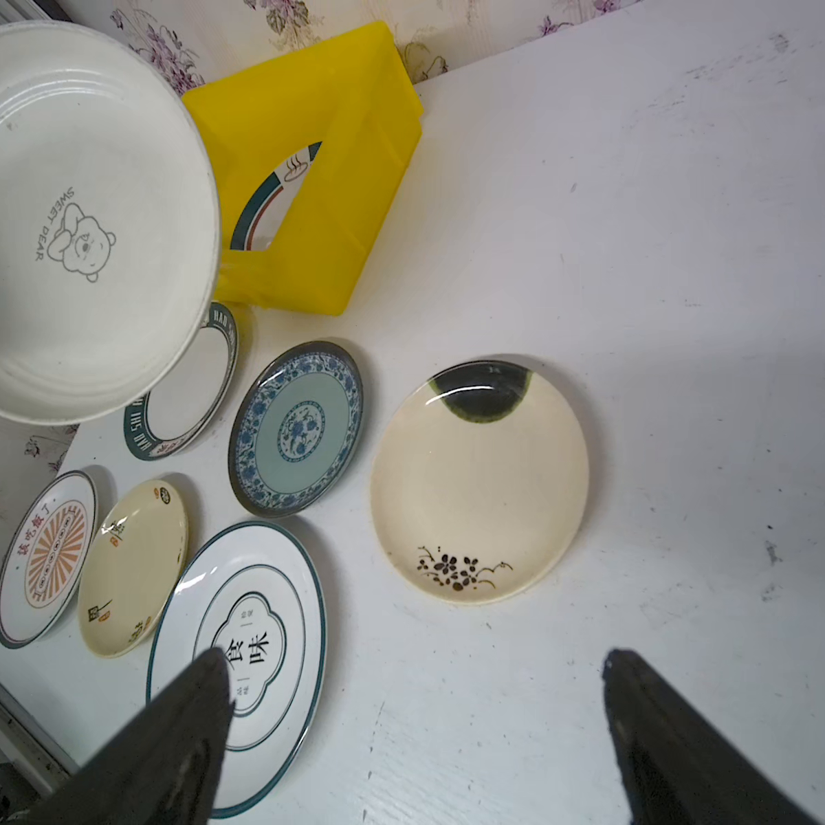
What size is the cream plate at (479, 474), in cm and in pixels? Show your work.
Real size ≈ 14.8 cm
Edges: (441, 598), (519, 366)
Size in the image = √((519 − 441)² + (598 − 366)²) = 245 px
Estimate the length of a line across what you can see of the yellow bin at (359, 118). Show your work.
Real size ≈ 27.3 cm
Edges: (293, 52), (337, 314)
Size in the image = √((337 − 293)² + (314 − 52)²) = 266 px
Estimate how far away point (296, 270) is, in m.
0.385
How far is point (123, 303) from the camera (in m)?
0.275
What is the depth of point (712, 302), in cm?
28.1
